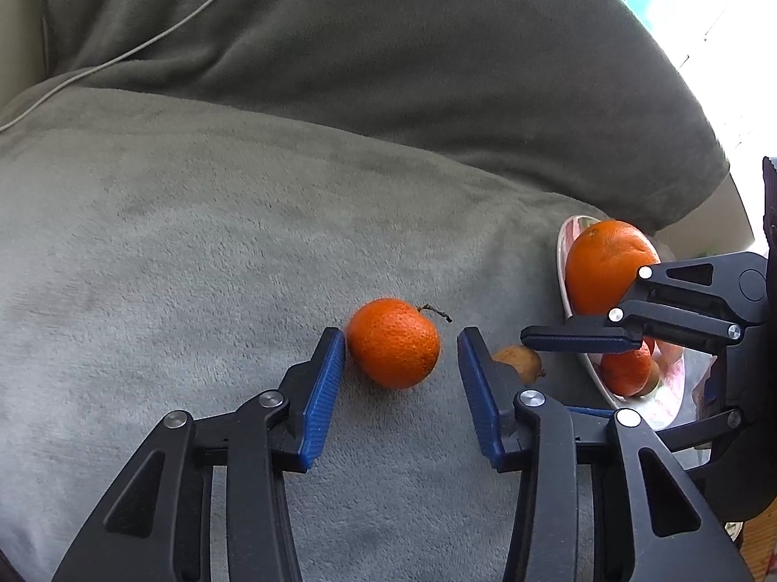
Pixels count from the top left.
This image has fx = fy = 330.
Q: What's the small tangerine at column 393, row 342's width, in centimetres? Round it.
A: Probably around 4 cm.
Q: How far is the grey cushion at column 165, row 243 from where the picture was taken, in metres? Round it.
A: About 0.12 m.
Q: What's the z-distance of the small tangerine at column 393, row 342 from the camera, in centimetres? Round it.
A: About 11 cm from the camera.
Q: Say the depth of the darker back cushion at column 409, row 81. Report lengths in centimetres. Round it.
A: Looks like 22 cm.
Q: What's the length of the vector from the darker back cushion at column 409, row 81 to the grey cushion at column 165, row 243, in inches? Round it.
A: Just about 8 in.
